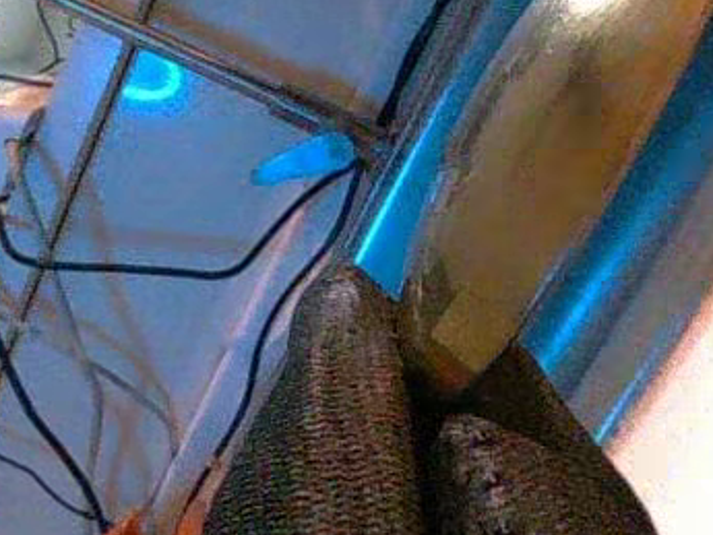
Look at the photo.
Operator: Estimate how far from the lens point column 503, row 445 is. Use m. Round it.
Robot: 0.07 m
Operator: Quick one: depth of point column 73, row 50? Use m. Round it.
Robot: 0.55 m
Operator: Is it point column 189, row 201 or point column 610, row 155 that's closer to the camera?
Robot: point column 610, row 155
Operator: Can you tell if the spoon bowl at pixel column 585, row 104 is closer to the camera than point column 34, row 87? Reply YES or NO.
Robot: YES
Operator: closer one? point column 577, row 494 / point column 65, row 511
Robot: point column 577, row 494
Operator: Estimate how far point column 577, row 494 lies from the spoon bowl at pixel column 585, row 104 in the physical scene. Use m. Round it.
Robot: 0.03 m
